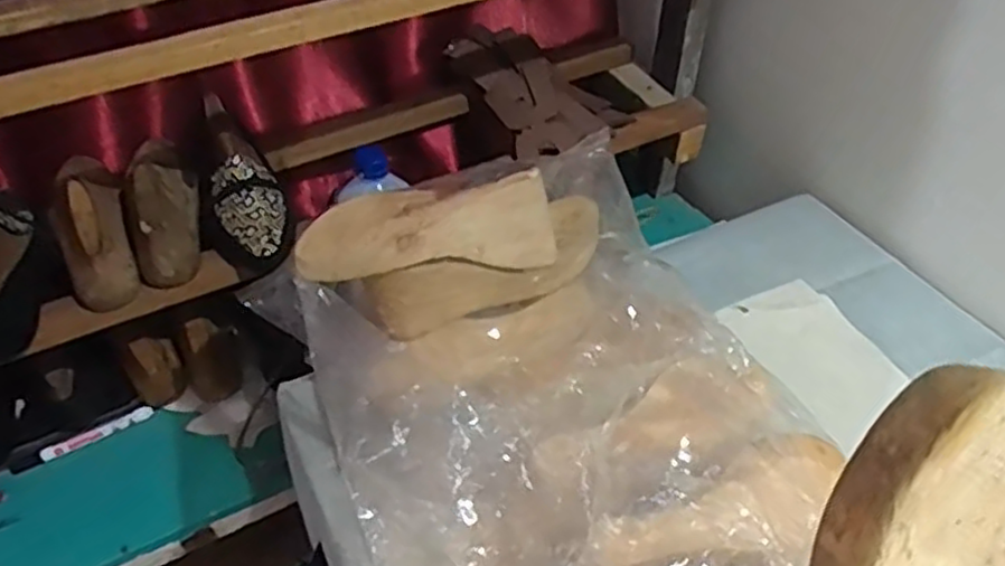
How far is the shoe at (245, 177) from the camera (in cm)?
82.6
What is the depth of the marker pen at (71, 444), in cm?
87.0
